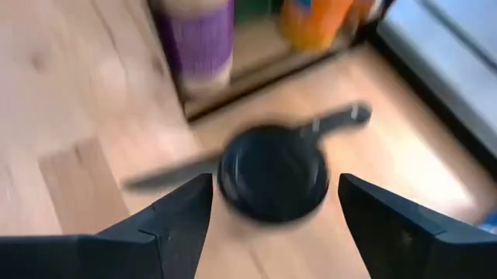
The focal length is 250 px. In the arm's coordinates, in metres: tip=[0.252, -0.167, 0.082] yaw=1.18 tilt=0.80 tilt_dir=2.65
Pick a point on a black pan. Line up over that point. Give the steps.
Black pan: pixel (271, 182)
Going straight down, the gripper lands at: (276, 185)
Offset right in the picture ≈ -0.003 m
Offset up in the picture ≈ 0.001 m
Picture right, in the arm's axes = (cos(yaw), sin(yaw)) = (cos(1.18), sin(1.18)) = (0.381, 0.925)
Picture up, in the arm's axes = (-sin(yaw), cos(yaw)) = (-0.925, 0.381)
Move = offset right × picture right + offset up × picture up = -0.003 × (0.381, 0.925) + 0.001 × (-0.925, 0.381) = (-0.002, -0.002) m
Goal = tip + move = (0.252, -0.167) + (-0.002, -0.002) = (0.250, -0.169) m
Distance to move = √((-0.002)² + (-0.002)²) = 0.003 m
Already lined up (within 0.02 m)? 0.003 < 0.02, so yes
